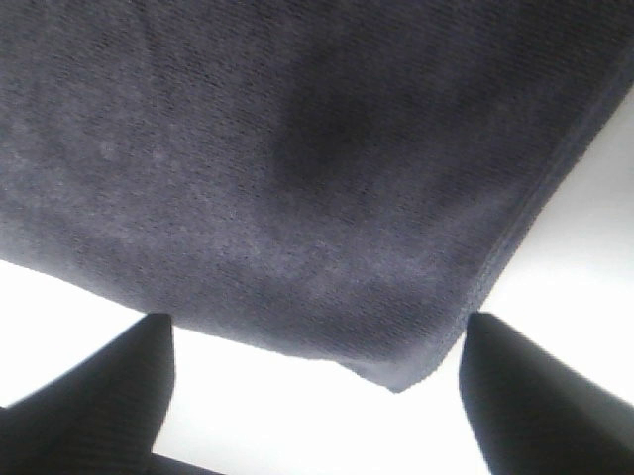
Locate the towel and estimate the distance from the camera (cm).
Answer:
[298, 178], 15.9 cm

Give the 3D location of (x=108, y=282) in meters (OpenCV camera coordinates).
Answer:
(-0.083, 0.025, 0.199)

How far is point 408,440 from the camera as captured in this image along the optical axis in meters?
0.23

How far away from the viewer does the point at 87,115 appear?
15.6 cm

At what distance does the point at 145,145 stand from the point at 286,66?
0.06m

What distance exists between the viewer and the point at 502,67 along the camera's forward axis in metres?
0.13

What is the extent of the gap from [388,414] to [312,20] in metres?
0.17

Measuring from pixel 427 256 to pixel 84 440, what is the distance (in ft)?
0.40

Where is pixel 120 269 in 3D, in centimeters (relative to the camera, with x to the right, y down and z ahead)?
(-7.7, 1.9, 19.4)

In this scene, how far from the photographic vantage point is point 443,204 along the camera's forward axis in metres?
0.16

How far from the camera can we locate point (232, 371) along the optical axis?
0.22m

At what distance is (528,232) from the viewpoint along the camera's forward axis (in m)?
0.16

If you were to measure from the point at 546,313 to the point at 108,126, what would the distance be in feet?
0.53

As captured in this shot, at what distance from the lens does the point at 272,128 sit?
150 millimetres

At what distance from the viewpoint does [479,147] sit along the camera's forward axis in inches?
5.70

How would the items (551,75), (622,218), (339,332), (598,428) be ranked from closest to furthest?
(598,428), (551,75), (622,218), (339,332)

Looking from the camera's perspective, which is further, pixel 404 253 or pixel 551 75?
pixel 404 253

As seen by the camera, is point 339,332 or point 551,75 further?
point 339,332
